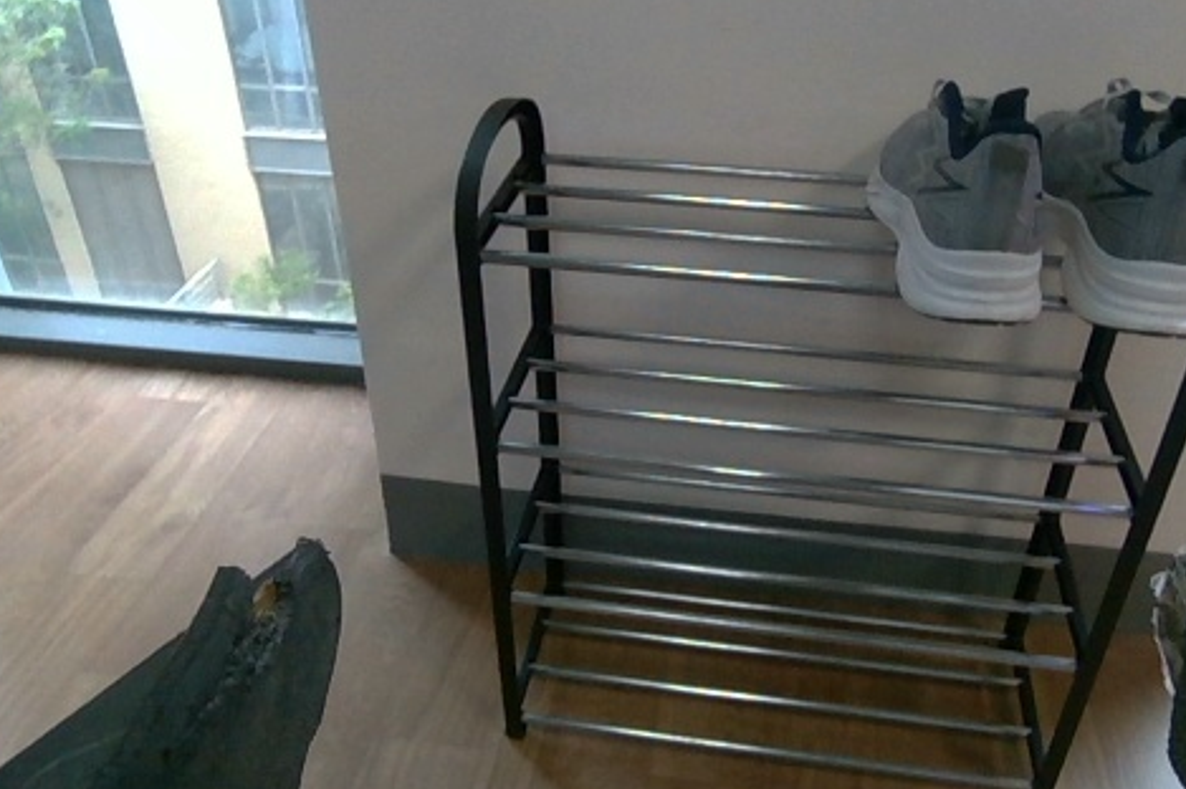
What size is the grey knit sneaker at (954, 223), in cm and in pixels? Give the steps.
Real size ≈ 14.1 cm
Opposite edges: (954, 84), (954, 317)
Size in the image = 317 − 84 = 233 px
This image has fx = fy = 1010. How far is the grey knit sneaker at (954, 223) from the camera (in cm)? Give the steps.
Depth = focal length × real size ÷ size in the image = 1010 × 14.1 ÷ 233 = 61.1 cm
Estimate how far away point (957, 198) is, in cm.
58.0
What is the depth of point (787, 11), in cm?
70.2
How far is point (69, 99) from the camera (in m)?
1.355
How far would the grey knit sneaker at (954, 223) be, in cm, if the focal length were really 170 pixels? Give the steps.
Depth = focal length × real size ÷ size in the image = 170 × 14.1 ÷ 233 = 10.3 cm
